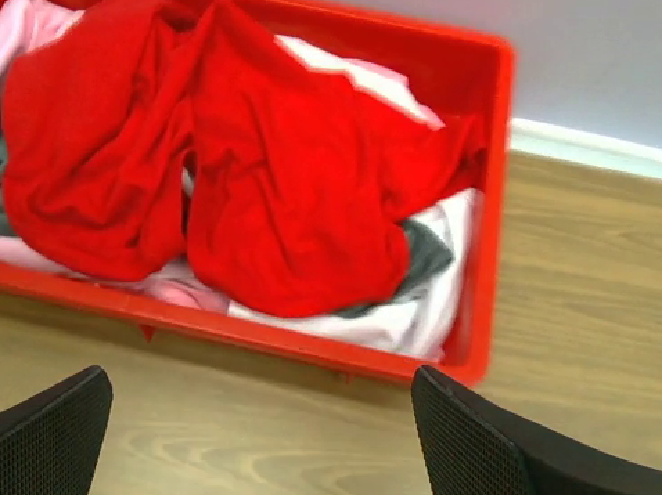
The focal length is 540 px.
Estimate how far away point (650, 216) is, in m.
0.456
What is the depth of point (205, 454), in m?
0.372
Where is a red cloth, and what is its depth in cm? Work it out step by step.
Location: (312, 170)
Edge pixels: (3, 103), (442, 197)
Size in pixels = sqrt((442 - 3)^2 + (197 - 103)^2) = 449 px
Physical size: about 31.2 cm
Depth = focal length * physical size / size in pixels = 540 * 31.2 / 449 = 37.5 cm
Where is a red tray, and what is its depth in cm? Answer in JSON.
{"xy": [460, 69], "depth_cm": 43.6}
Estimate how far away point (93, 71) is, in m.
0.356
